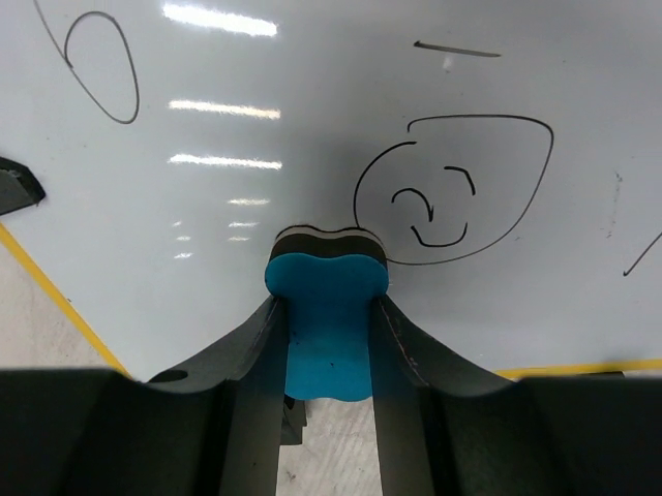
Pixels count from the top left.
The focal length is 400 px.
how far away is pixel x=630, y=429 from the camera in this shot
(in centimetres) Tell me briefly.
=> Measured from the camera, pixel x=630, y=429 is 3.2 cm away.
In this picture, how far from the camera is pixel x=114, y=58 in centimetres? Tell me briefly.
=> Measured from the camera, pixel x=114, y=58 is 11.2 cm away.
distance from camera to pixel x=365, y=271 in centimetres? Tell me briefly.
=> In camera coordinates, pixel x=365, y=271 has a depth of 13.1 cm.
